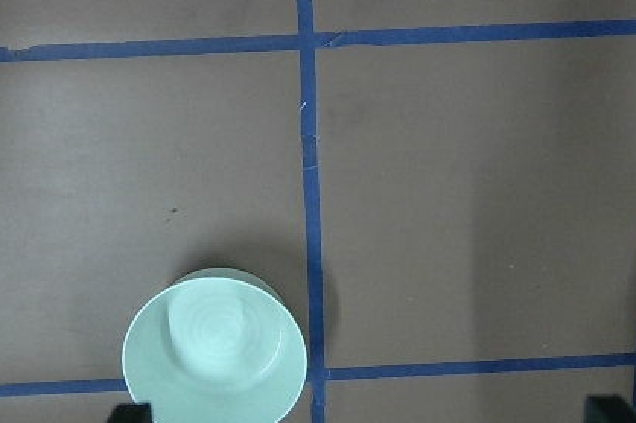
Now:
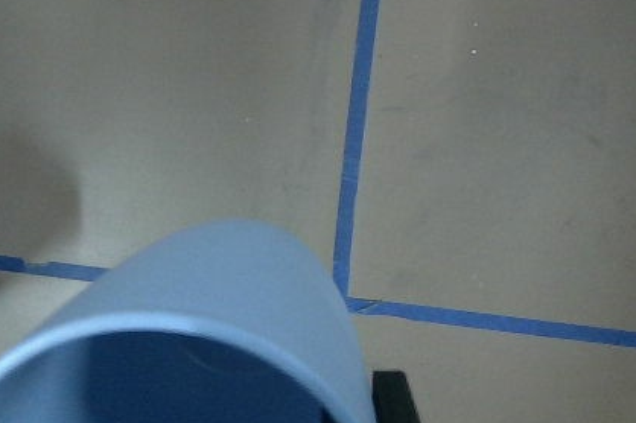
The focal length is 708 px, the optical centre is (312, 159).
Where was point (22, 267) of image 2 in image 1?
[7, 56]
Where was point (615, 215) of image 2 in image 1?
out of view
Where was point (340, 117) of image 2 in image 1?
out of view
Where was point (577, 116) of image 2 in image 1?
out of view
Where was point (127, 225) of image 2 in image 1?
out of view
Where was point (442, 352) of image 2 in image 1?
[408, 71]
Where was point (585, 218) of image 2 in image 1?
out of view
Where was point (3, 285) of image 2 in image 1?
out of view
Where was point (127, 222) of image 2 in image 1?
out of view
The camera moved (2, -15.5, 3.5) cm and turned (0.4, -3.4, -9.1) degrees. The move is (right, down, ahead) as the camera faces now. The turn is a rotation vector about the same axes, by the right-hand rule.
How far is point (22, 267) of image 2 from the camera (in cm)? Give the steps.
Same point in image 1: (7, 56)
Lens distortion: small
Without the rotation = (7, 56) rotated by (-0.4, 3.4, 9.1) degrees = (75, 21)
Shift in y = 21 - 267 = -246 px
Pixels from centre = 21 - 159 = -138 px
Depth = (focal length * move down - pixels from centre * move ahead) / shift = (708 * (-15.5) - (-138) * 3.5) / (-246) = (-10974 - (-483)) / (-246) = -10491 / (-246) = 42.6 cm
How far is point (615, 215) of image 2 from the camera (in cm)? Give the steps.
Same point in image 1: out of view, so can't triangulate
Estimated depth ~ 39.2 cm
